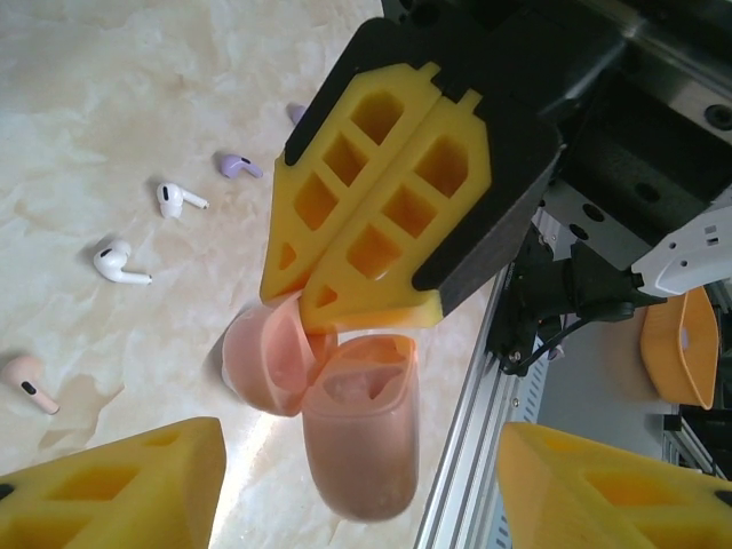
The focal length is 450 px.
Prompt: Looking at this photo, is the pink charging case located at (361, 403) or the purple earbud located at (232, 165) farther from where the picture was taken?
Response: The farther one is the purple earbud.

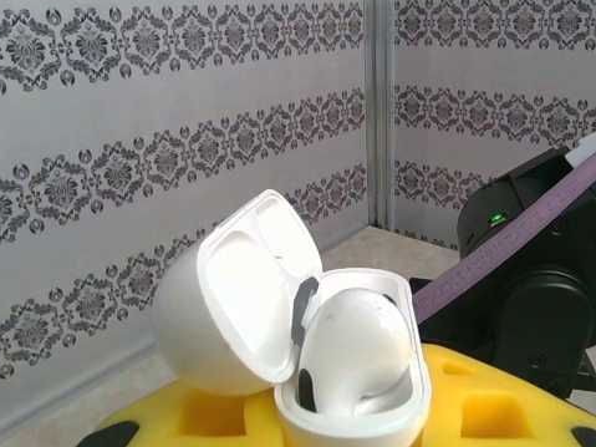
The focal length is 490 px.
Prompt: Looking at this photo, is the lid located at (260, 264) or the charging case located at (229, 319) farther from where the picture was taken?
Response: The farther one is the lid.

